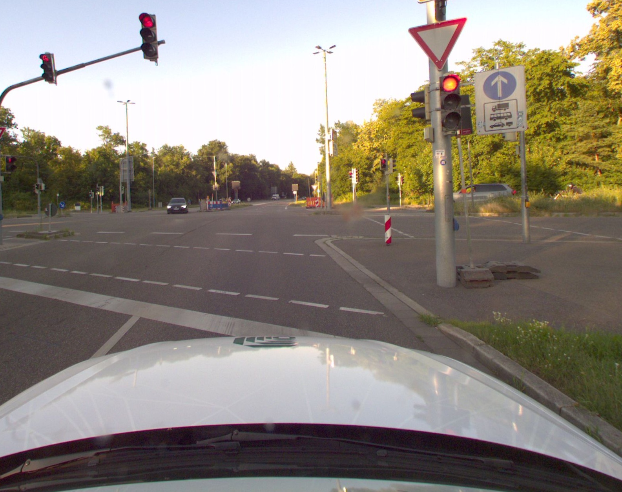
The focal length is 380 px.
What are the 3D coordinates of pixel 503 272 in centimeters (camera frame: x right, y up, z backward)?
(299, -37, -663)

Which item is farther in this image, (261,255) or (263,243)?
(263,243)

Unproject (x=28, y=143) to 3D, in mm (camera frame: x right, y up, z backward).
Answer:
(-54648, 19171, -65246)

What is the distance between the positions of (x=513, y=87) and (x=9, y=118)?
8335 centimetres

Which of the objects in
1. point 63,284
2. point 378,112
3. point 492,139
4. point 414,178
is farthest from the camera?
point 378,112

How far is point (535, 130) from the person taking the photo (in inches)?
1718

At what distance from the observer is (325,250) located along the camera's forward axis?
10078 millimetres

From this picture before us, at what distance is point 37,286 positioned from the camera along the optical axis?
6099 millimetres

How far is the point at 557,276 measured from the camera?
671 cm

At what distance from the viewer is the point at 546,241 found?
10829mm

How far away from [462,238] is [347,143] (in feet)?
224

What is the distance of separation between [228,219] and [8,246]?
11.3 m

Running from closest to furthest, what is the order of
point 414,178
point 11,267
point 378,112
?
point 11,267 < point 414,178 < point 378,112

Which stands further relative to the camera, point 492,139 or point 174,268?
point 492,139

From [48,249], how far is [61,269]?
162 inches

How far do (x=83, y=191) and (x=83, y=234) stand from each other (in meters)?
54.4

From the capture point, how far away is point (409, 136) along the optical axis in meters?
51.2

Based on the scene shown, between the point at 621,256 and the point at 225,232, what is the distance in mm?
11138

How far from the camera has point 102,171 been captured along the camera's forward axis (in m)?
60.6

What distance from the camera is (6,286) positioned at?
6.02 meters

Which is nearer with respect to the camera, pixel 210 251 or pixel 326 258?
pixel 326 258

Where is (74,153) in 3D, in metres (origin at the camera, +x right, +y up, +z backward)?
(-43.36, 16.40, -63.11)

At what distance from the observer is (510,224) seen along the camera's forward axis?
49.7 feet
